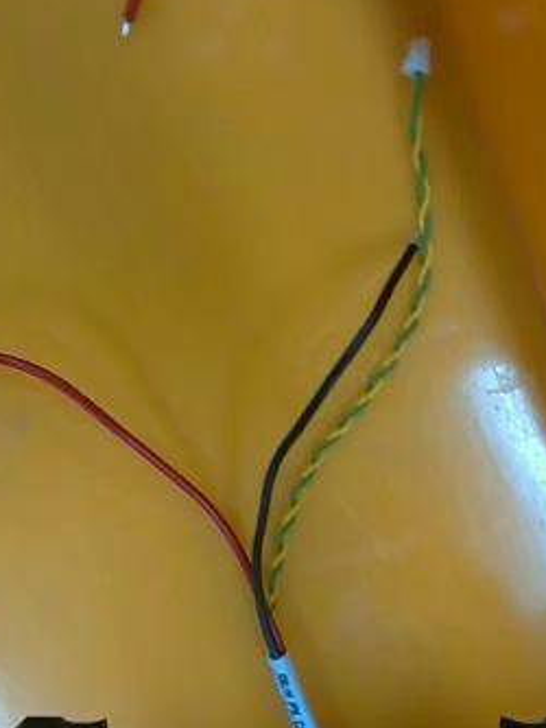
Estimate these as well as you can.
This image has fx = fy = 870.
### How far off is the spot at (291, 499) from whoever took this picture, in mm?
The camera is 170 millimeters from the spot at (291, 499).

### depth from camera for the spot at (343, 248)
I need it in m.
The spot at (343, 248) sits about 0.155 meters away.

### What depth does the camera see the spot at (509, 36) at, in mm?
120 millimeters or so.

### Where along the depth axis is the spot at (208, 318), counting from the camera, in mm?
Roughly 159 millimeters from the viewpoint.

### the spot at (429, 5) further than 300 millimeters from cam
No

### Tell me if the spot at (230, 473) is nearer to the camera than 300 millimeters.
Yes

